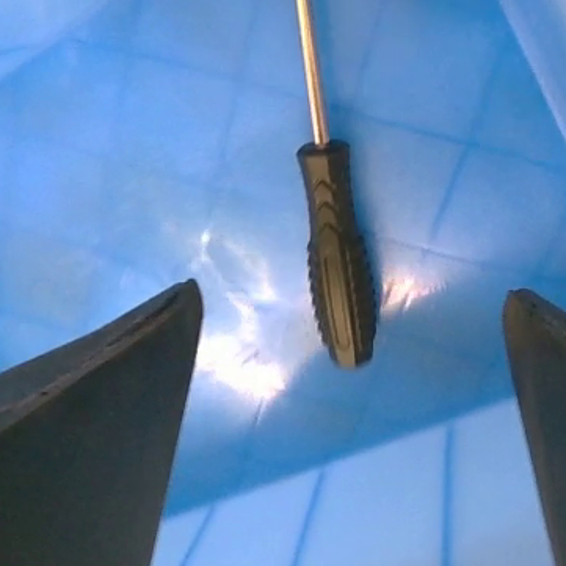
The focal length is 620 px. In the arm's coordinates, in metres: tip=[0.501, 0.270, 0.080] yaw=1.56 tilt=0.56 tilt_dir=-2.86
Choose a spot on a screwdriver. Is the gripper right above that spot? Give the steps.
Screwdriver: at (342, 289)
Where the gripper would land: (382, 226)
Offset right in the image ≈ -0.010 m
Offset up in the image ≈ -0.016 m
Image right, in the arm's axes = (cos(yaw), sin(yaw)) = (cos(1.56), sin(1.56)) = (0.011, 1.000)
Image up, in the arm's axes = (-sin(yaw), cos(yaw)) = (-1.000, 0.011)
Move = offset right × image right + offset up × image up = -0.010 × (0.011, 1.000) + (-0.016) × (-1.000, 0.011) = (0.016, -0.010) m
Goal = tip + move = (0.501, 0.270) + (0.016, -0.010) = (0.517, 0.260) m
Length of the move = √(0.016² + (-0.010)²) = 0.019 m
Lined up (within 0.02 m)? 0.019 < 0.02, so yes
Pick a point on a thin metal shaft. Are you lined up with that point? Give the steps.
Thin metal shaft: at (320, 135)
Where the gripper would land: (382, 226)
Offset right in the image ≈ -0.017 m
Offset up in the image ≈ 0.031 m
Image right, in the arm's axes = (cos(yaw), sin(yaw)) = (cos(1.56), sin(1.56)) = (0.011, 1.000)
Image up, in the arm's axes = (-sin(yaw), cos(yaw)) = (-1.000, 0.011)
Move = offset right × image right + offset up × image up = -0.017 × (0.011, 1.000) + 0.031 × (-1.000, 0.011) = (-0.031, -0.017) m
Goal = tip + move = (0.501, 0.270) + (-0.031, -0.017) = (0.470, 0.253) m
Length of the move = √((-0.031)² + (-0.017)²) = 0.035 m
Lined up (within 0.02 m)? 0.035 ≥ 0.02, so no
